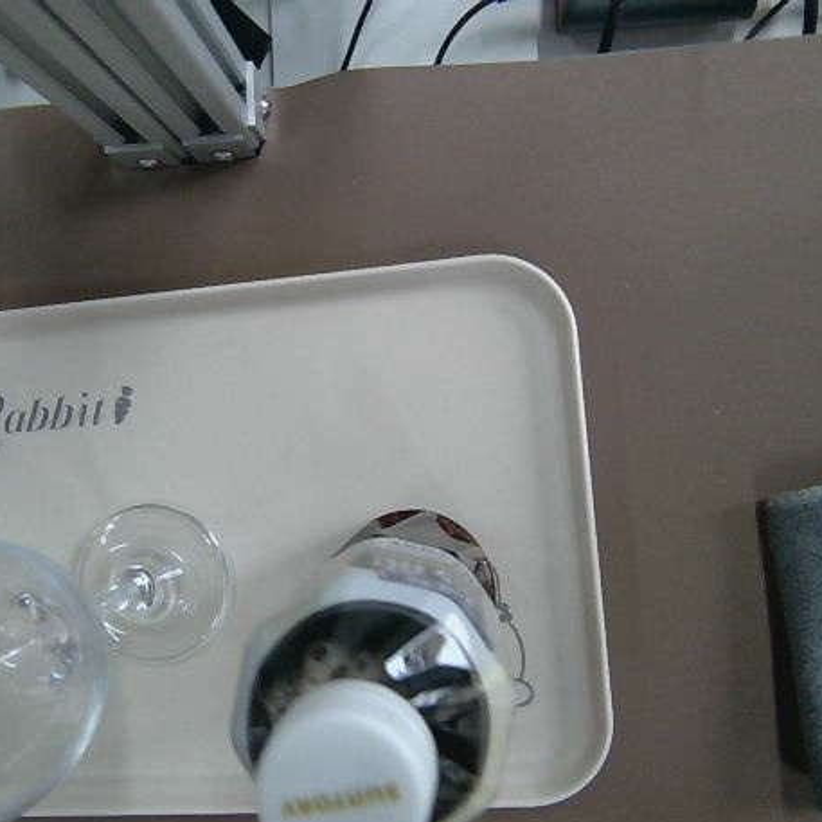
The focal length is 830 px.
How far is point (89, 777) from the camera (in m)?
0.370
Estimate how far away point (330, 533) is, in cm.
35.5
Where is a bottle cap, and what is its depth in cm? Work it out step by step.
Location: (348, 765)
Edges: (258, 771), (437, 771)
Apparent size = 437 - 258 = 179 px
True size ≈ 3.3 cm
Depth = focal length × true size / apparent size = 830 × 3.3 / 179 = 15.3 cm
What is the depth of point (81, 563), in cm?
37.0
